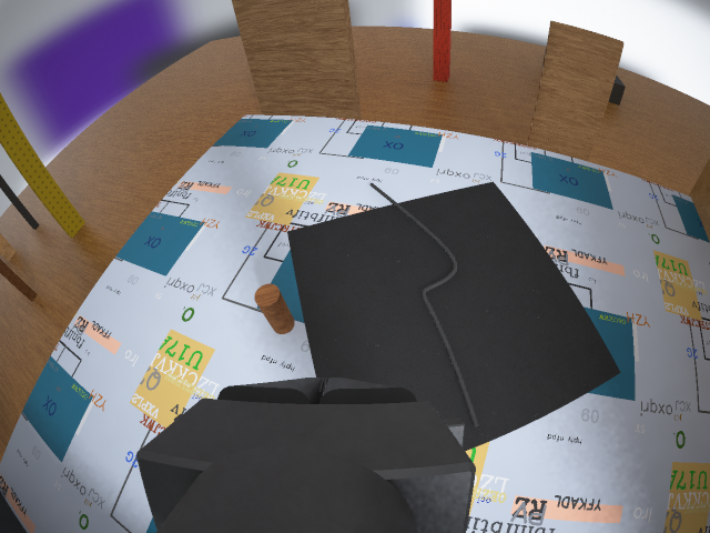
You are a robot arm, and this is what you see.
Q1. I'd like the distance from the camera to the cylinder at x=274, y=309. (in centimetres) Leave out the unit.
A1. 39.7

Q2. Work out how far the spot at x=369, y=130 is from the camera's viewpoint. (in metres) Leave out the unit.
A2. 0.729

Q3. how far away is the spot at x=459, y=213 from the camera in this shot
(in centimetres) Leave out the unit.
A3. 54.6

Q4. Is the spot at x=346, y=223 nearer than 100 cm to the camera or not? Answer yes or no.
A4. Yes

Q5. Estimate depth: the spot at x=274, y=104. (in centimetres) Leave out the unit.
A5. 166.7

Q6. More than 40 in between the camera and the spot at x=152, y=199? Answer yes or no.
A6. Yes

